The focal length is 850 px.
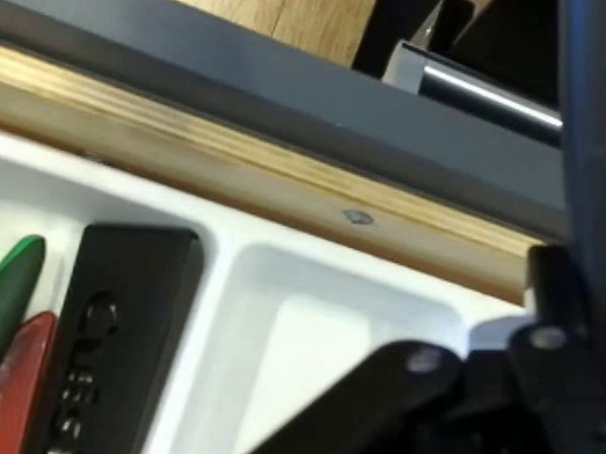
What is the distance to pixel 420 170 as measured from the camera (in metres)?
0.261

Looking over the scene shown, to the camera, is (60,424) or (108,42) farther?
(60,424)

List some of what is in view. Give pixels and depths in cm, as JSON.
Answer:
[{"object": "drawer", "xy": [184, 53], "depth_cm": 24.5}]

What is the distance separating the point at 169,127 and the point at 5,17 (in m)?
0.052

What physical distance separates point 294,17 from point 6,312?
3.142 feet

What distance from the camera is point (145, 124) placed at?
271 mm

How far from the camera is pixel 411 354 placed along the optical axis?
0.392 feet

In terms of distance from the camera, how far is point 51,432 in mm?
311

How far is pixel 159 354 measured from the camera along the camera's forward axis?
30.5 centimetres

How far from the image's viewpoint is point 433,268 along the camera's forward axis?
31.1 cm

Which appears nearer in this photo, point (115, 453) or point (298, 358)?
point (115, 453)

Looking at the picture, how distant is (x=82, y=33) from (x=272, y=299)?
135 millimetres

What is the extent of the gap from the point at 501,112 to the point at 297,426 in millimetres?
215

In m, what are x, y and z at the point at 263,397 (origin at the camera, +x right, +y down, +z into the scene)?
(-0.014, 0.065, 0.332)

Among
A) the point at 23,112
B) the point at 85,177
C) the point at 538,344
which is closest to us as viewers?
the point at 538,344

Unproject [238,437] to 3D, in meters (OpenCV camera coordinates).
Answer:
(-0.023, 0.078, 0.328)

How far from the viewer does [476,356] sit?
0.423 feet

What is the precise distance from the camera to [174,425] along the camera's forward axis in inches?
11.49
